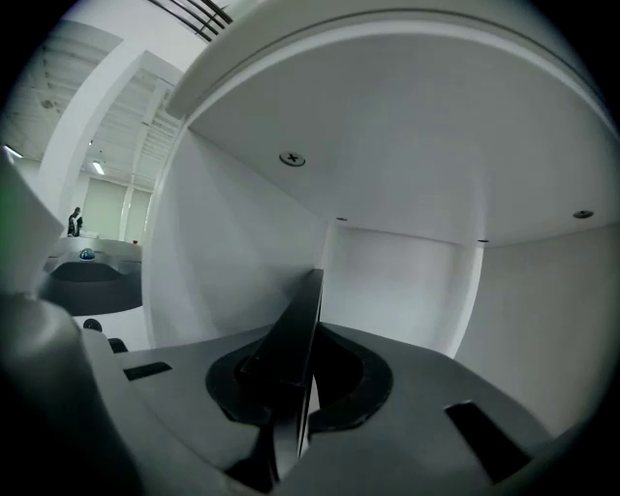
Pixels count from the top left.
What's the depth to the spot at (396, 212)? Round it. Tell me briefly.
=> Maybe 12 cm.
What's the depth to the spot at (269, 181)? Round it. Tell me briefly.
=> Maybe 11 cm.
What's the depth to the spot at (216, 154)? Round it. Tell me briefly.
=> Maybe 7 cm.
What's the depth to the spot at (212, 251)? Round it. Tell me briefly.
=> Maybe 8 cm.
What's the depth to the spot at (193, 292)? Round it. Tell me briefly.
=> Maybe 7 cm.
